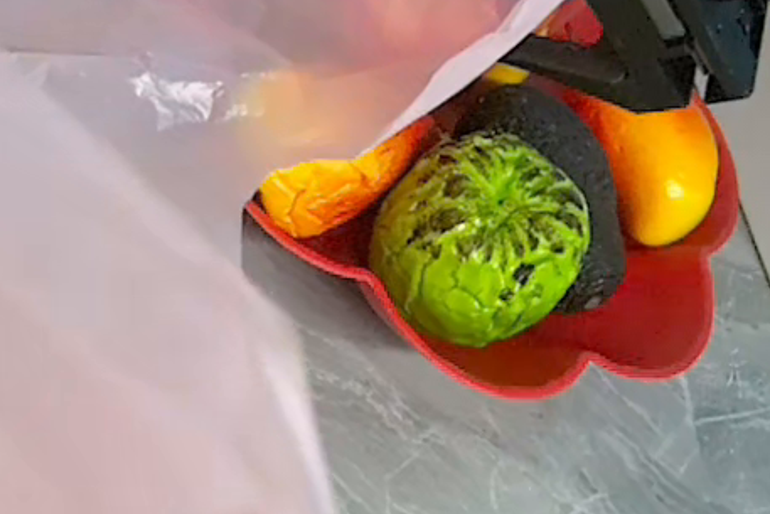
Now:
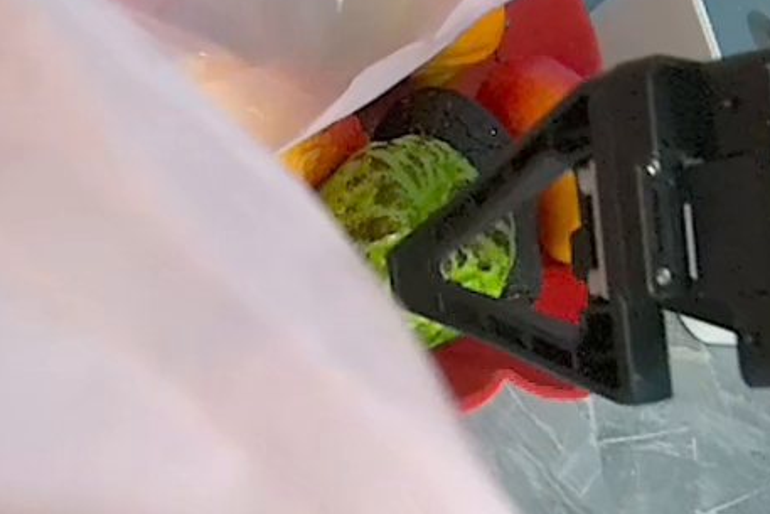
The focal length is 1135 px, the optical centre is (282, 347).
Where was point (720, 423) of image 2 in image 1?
out of view
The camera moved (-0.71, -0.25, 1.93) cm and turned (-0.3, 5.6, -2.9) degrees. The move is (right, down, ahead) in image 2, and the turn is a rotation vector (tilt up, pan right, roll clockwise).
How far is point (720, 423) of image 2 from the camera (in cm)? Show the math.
Match in image 1: out of view, so can't triangulate
Estimated depth ≈ 53.0 cm
